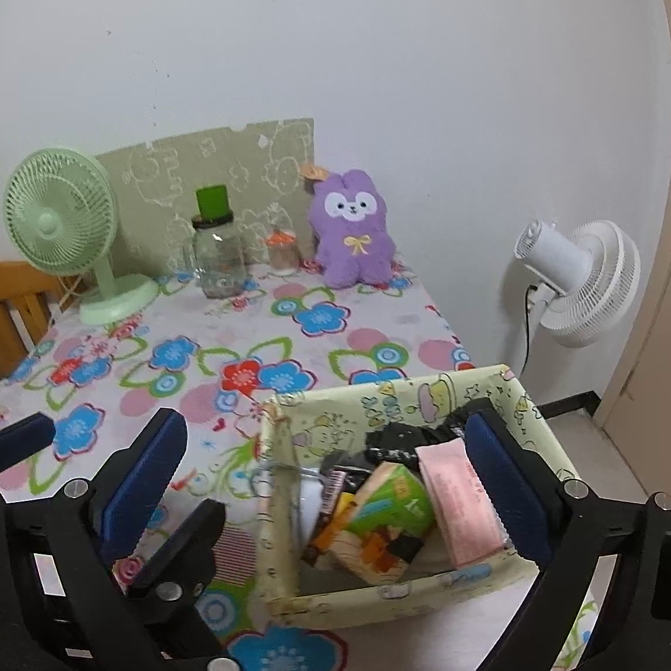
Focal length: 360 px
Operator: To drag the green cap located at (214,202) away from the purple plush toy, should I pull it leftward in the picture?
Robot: yes
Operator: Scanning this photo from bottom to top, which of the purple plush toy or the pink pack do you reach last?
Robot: the purple plush toy
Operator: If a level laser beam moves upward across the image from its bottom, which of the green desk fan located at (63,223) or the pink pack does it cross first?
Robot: the pink pack
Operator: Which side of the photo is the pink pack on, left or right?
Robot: right
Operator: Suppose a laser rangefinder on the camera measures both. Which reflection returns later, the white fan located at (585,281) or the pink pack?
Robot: the white fan
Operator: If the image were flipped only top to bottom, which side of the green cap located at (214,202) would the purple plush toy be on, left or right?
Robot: right
